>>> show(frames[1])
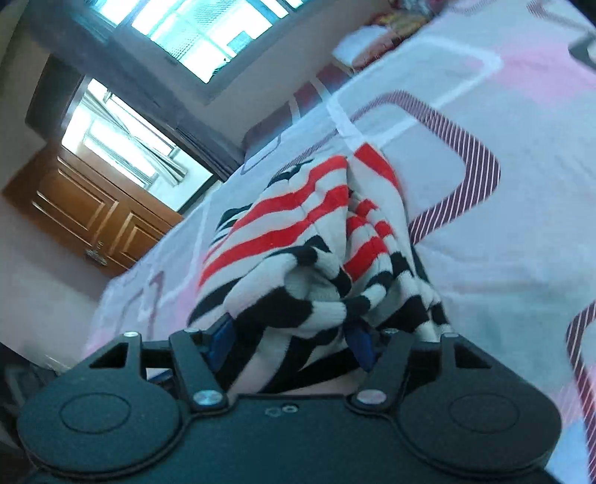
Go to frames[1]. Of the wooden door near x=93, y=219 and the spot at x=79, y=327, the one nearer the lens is the spot at x=79, y=327.
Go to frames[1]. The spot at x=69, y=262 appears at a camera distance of 1.6m.
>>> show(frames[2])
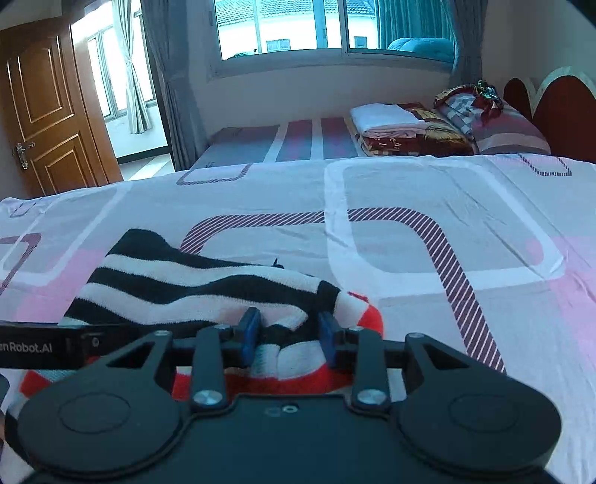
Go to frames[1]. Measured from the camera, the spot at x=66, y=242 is 1.6m away.
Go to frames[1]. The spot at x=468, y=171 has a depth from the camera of 0.2m.
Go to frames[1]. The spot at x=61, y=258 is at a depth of 1.5m.
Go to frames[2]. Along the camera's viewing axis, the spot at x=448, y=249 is 0.2m out.
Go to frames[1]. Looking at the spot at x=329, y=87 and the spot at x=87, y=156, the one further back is the spot at x=87, y=156.
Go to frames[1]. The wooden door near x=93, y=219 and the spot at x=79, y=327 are 0.8m apart.
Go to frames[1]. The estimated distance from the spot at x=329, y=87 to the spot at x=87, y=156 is 2.2m.
